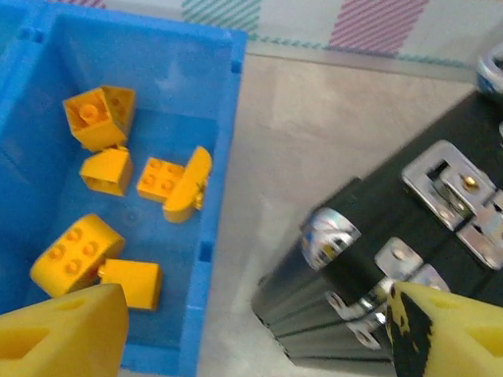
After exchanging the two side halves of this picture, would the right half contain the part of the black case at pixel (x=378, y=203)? No
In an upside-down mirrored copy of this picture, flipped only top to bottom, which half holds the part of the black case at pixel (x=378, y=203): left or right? Right
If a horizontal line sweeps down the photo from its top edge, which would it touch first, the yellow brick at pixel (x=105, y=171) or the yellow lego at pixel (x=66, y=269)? The yellow brick
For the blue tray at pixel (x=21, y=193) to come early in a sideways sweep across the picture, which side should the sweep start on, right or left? Left
